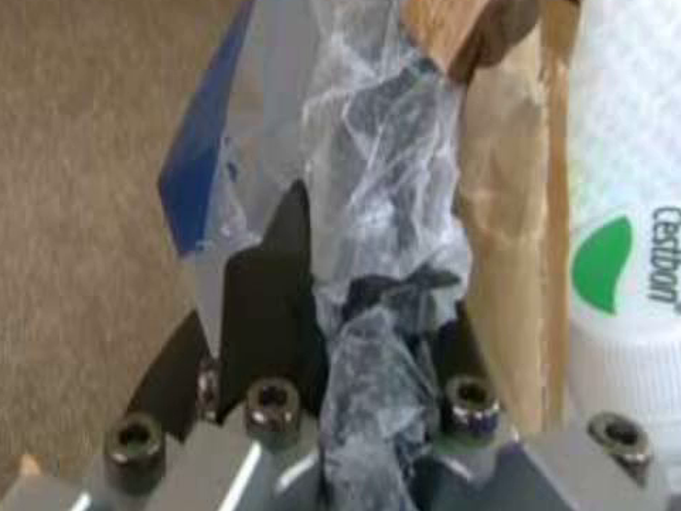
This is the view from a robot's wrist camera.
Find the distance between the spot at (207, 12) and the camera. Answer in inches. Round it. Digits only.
24
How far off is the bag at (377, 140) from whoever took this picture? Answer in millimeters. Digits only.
117
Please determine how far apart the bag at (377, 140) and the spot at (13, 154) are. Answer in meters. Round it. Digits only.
0.41
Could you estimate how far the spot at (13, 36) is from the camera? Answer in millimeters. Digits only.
491
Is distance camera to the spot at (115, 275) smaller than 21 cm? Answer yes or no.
No.
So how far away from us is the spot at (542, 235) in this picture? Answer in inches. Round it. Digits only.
5
